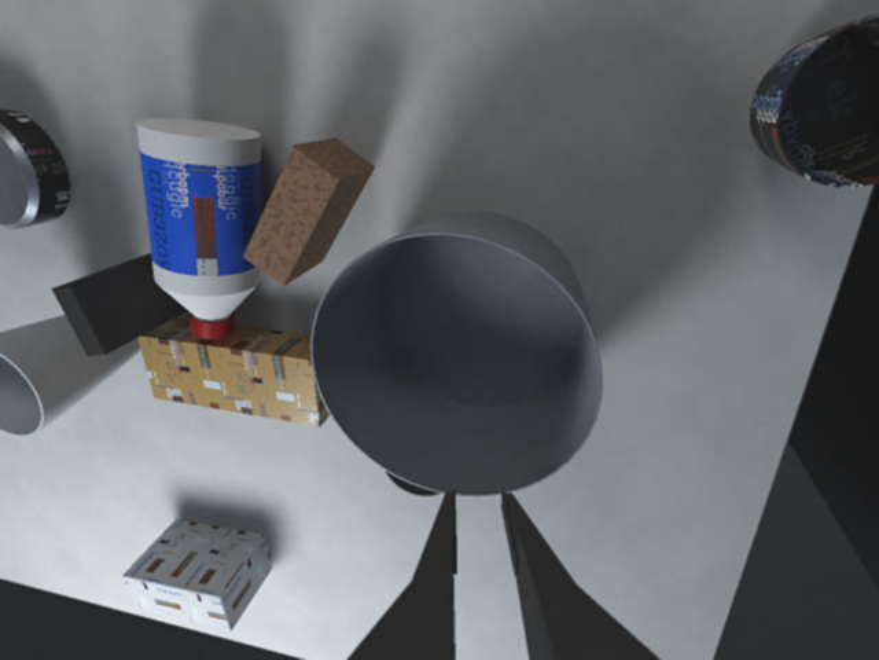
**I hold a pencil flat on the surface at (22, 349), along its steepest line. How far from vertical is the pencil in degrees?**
Around 5 degrees.

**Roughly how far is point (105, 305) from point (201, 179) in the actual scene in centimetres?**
Around 11.7 centimetres.

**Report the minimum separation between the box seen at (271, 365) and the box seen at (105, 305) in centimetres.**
Around 1.1 centimetres.

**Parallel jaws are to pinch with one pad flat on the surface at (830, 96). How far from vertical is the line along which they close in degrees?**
Around 0 degrees.

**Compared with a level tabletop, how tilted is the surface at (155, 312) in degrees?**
Around 90 degrees.

